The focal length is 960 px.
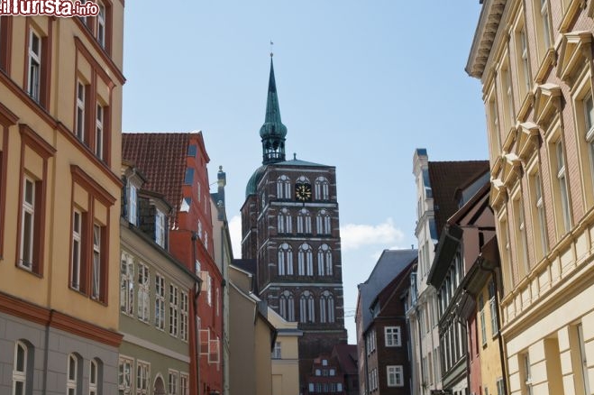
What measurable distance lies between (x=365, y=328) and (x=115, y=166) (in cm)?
4950

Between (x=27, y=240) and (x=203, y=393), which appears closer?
(x=27, y=240)

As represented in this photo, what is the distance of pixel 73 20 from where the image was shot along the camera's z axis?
19.1 meters

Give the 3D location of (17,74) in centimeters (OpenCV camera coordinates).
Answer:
(-468, -206, 1598)

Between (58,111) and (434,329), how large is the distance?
28.7m

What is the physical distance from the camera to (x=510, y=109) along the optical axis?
20.1m

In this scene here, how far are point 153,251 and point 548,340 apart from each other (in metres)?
12.7

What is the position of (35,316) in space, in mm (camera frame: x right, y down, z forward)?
(-4395, 2008, 16049)

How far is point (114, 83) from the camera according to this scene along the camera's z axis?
72.2ft

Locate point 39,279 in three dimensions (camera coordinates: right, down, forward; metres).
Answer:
(-4.44, 1.40, 16.43)

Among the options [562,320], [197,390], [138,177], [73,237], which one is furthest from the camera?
[197,390]

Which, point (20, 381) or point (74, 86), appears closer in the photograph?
point (20, 381)

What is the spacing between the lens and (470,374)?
31129 millimetres

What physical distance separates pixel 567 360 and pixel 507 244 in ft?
20.8

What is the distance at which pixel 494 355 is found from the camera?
81.5 ft

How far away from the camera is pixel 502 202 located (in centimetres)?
2143

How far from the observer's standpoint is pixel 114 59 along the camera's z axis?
22472 mm

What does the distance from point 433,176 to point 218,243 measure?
34.3 feet

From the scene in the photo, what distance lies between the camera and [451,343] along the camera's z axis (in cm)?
3738

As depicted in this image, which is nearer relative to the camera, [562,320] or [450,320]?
[562,320]

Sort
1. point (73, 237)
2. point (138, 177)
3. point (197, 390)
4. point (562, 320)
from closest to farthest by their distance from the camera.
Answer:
1. point (562, 320)
2. point (73, 237)
3. point (138, 177)
4. point (197, 390)

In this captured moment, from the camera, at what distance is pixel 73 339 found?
17987mm

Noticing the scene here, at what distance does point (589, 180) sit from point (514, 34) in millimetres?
6154
